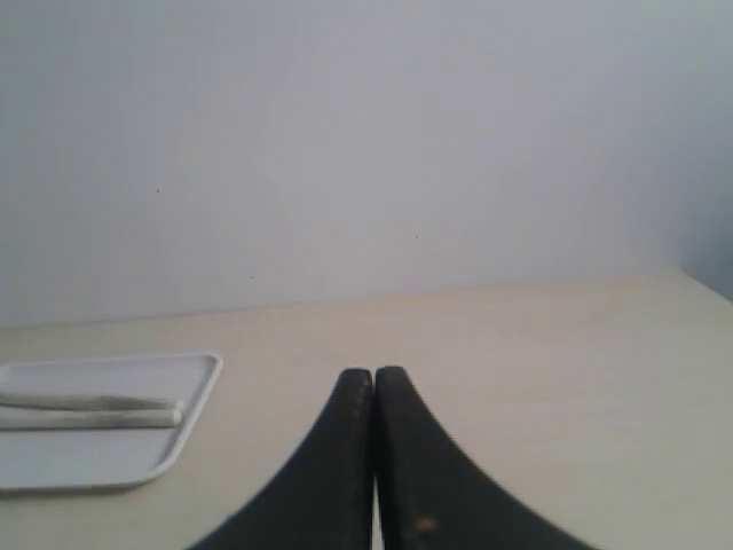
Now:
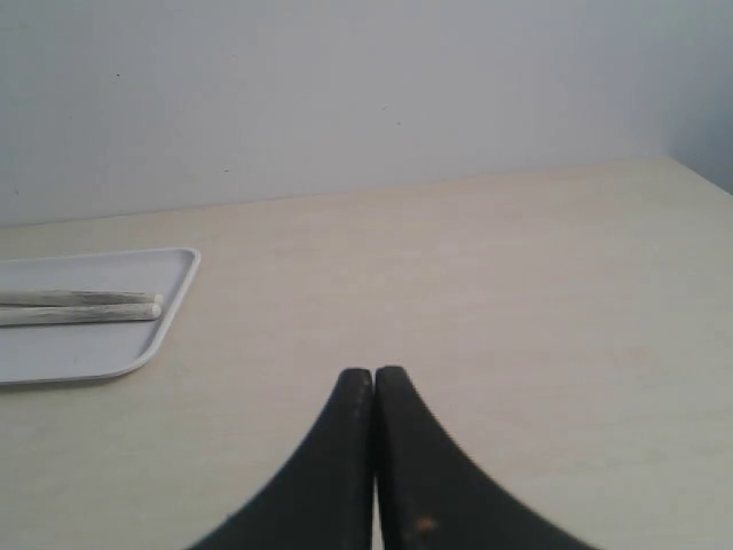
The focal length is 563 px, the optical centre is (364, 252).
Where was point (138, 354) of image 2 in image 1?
[157, 462]
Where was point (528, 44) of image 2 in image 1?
[536, 168]
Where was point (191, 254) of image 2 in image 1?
[214, 360]
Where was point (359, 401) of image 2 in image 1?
on the gripper
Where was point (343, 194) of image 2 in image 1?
[361, 301]
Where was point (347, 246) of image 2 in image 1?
[365, 355]
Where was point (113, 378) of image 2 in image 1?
[133, 487]
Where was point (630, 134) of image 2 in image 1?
[639, 251]
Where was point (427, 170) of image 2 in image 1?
[443, 280]
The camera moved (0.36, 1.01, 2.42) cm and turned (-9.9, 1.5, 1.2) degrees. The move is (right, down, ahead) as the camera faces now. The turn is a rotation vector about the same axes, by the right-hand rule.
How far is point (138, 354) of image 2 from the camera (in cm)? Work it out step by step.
Match in image 1: (157, 462)
Lens distortion: small
Corrected for the turn = (157, 462) rotated by (9.9, -1.5, -1.2) degrees = (154, 363)
Disparity in x = 154 − 138 = 16 px
Pixels from centre = 154 − 364 = -210 px
Depth = (focal length × move right − pixels from centre × move ahead) / disparity = (563 × 0.36 − (-210) × 2.42) / 16 = (202.68 − (-508.2)) / 16 = 710.88 / 16 = 44.4 cm
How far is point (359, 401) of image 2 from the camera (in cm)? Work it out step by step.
Match in image 1: it moves with the camera, so can't triangulate
Depth ≈ 9.9 cm
